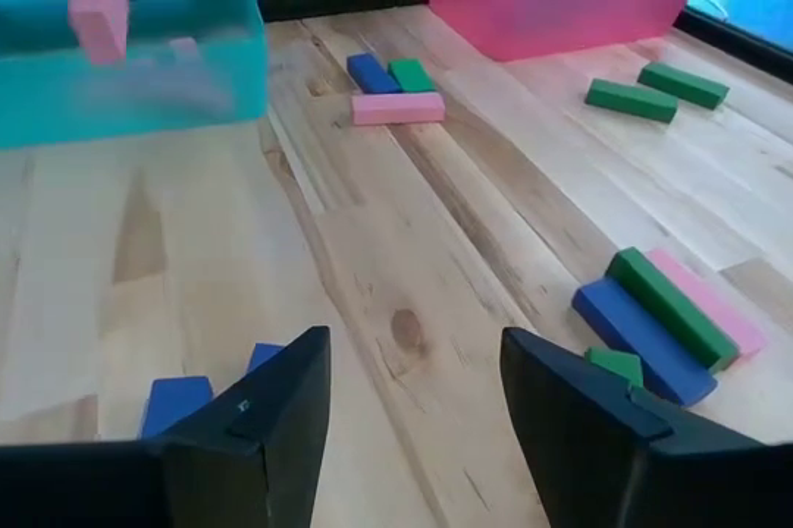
1. Does the green block at (642, 279) appear somewhere other than right of the photo's centre?
A. no B. yes
A
2. Moving the pink block at (720, 313) away from the photo's centre by pulling: which side is the puller on, left or right?
A. left B. right
B
